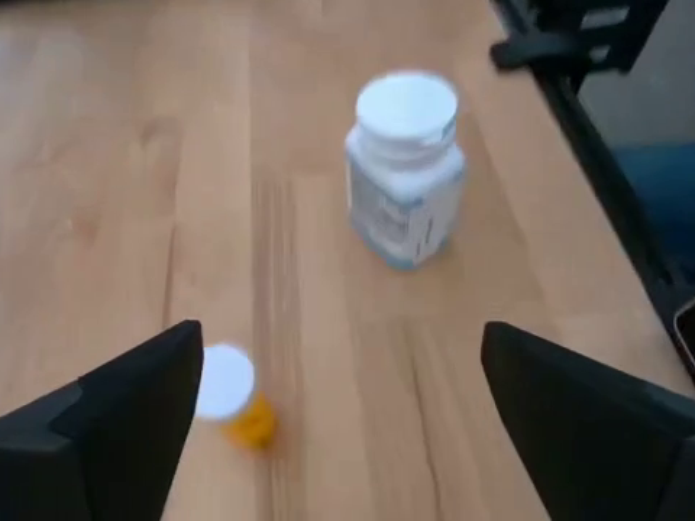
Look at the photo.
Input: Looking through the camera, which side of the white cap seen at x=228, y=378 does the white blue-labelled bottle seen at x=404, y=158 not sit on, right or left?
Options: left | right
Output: left
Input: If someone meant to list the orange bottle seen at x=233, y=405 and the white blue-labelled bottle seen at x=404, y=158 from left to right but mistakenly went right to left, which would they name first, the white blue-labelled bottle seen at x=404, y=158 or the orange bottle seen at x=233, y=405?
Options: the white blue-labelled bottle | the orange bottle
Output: the white blue-labelled bottle
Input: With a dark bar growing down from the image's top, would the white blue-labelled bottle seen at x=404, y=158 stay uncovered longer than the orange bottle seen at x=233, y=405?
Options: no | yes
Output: no
